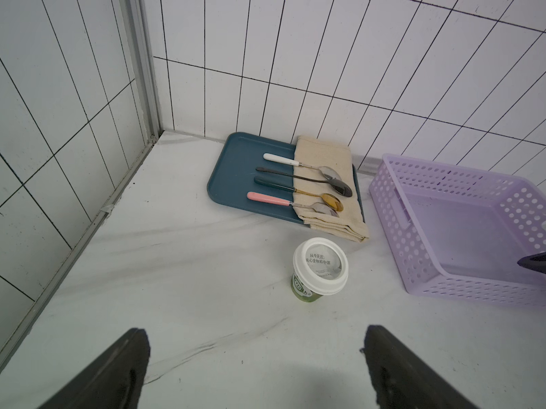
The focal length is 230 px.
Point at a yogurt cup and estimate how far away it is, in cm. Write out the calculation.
Position in the image: (318, 278)
Endpoints: (293, 267), (347, 272)
Span in pixels = √((347 - 293)² + (272 - 267)²) = 54 px
True span ≈ 6.8 cm
Distance from the camera = focal length × true span / span in pixels = 230 × 6.8 / 54 = 29.0 cm
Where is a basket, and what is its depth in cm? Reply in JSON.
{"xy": [464, 219], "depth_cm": 51.7}
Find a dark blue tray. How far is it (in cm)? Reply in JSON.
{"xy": [230, 185], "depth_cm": 46.0}
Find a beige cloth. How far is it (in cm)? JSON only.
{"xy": [316, 152], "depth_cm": 53.2}
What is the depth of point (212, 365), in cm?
27.1
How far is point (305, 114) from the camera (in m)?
0.512
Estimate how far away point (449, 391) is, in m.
0.061
